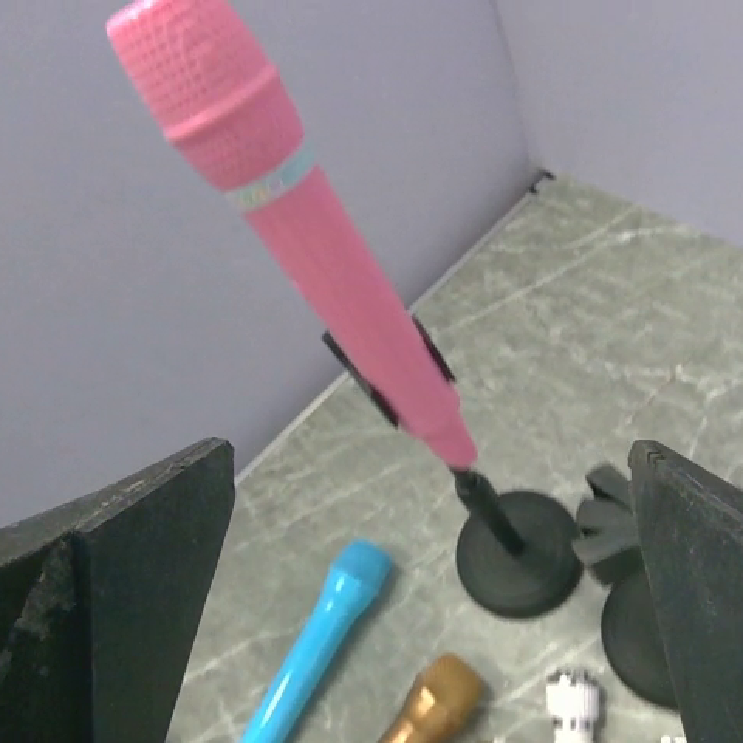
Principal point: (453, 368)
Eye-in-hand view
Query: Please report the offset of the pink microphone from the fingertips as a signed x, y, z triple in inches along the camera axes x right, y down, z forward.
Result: [-2.9, -4.4, 2.3]
